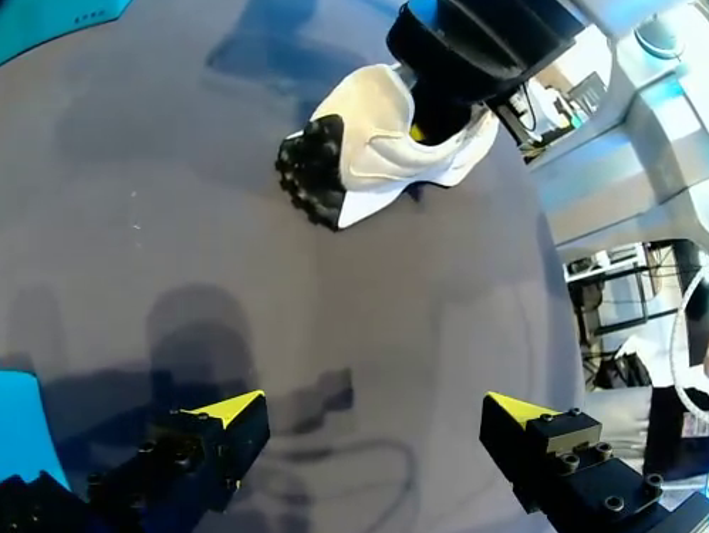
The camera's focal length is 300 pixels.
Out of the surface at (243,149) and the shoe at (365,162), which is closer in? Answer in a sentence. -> It's the shoe at (365,162).
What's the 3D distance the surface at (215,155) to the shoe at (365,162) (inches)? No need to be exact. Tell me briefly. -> approx 5 inches
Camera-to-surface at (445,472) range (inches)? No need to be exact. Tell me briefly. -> 9 inches.
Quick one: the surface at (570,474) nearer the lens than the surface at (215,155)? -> Yes
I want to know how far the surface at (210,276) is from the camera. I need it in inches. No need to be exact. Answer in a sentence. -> I'd estimate 7 inches.
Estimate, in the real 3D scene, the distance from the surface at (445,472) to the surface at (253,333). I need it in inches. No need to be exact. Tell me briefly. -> Around 8 inches.
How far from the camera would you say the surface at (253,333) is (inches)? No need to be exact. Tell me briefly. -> 7 inches or so.
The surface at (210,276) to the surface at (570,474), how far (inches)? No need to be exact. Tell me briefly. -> roughly 8 inches
